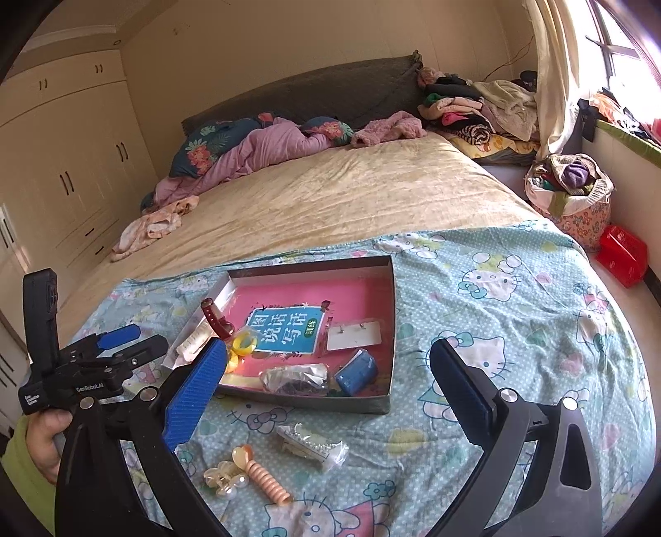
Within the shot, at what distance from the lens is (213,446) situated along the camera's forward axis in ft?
0.701

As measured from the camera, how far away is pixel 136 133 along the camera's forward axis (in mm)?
1904

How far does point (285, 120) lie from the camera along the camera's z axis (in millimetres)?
1622

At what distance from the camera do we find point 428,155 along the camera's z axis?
2.924ft

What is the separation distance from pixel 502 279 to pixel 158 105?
3077 millimetres

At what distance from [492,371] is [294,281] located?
0.325 m

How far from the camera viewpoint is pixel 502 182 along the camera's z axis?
46.89 inches

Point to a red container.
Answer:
(621, 254)

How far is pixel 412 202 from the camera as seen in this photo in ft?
1.927

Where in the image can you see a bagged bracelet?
(314, 448)

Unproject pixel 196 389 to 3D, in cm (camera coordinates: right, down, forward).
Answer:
(-5.0, 4.5, 8.0)

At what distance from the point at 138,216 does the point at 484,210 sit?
113.66 inches

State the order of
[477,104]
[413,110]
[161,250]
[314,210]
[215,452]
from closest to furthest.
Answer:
[215,452] → [314,210] → [161,250] → [477,104] → [413,110]

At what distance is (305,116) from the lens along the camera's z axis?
5.417 feet

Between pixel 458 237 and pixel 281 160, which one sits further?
pixel 281 160

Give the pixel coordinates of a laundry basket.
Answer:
(574, 194)

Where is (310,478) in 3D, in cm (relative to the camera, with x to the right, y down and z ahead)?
(-1.7, 19.8, 18.2)

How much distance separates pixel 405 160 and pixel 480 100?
0.951 metres

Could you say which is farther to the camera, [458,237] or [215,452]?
[458,237]

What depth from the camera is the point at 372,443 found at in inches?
7.70
